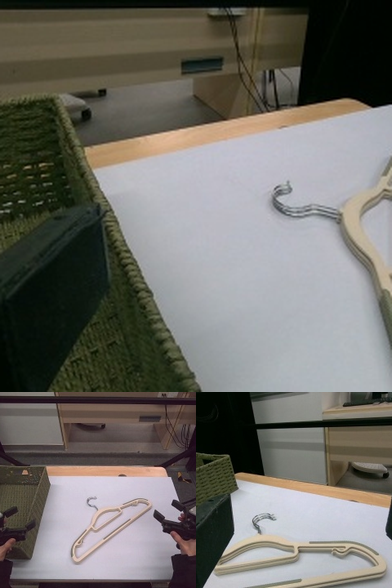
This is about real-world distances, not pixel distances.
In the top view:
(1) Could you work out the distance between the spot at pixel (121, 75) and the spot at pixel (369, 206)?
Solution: 128 centimeters
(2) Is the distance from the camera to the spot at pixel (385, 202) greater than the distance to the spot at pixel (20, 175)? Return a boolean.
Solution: true
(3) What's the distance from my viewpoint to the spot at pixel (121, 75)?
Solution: 148 centimeters
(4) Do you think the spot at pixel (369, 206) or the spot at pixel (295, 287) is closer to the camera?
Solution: the spot at pixel (295, 287)
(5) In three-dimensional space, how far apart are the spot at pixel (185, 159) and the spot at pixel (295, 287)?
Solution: 24 centimeters
